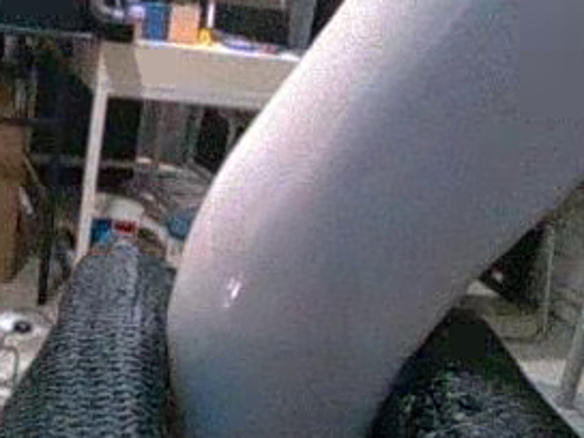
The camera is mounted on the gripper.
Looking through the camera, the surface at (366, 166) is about 7 cm away.
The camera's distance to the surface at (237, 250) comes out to 7 cm.
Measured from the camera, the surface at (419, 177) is 7 cm away.
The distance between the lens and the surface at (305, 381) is 7 cm.
